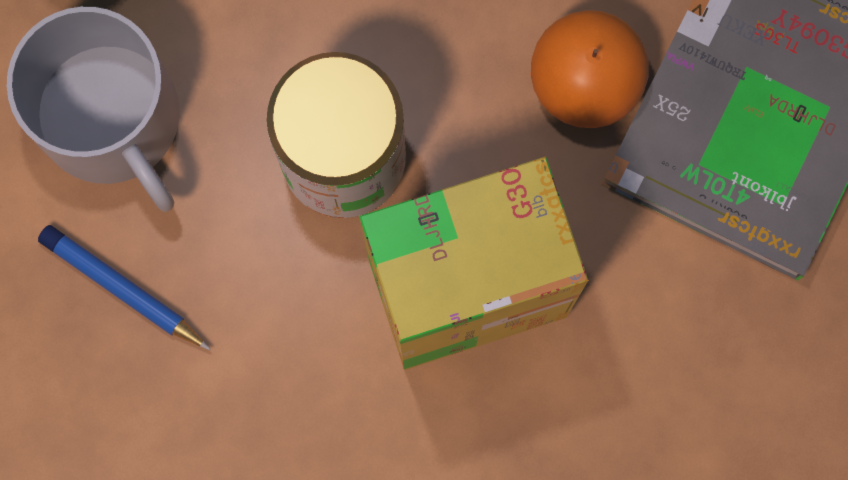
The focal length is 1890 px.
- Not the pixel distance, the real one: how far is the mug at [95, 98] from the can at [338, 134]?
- Approx. 0.190 m.
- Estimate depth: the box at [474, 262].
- Approx. 0.954 m.
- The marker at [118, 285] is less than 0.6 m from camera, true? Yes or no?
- No.
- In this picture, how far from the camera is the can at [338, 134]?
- Approx. 1.015 m.
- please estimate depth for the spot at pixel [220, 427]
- Approx. 1.100 m.
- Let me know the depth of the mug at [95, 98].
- Approx. 1.127 m.
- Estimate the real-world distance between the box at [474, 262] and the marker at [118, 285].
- Approx. 0.252 m.
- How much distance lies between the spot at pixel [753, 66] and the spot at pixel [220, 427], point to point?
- Approx. 0.378 m.
